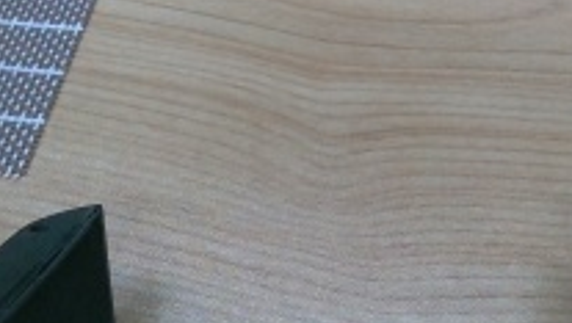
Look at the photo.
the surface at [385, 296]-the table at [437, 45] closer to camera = The surface at [385, 296].
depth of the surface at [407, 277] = 106 millimeters.
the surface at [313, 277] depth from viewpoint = 106 millimeters.
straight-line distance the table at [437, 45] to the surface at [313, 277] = 61 millimeters.
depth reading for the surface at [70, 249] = 79 millimeters.
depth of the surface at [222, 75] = 131 millimeters.
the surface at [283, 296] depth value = 105 millimeters.
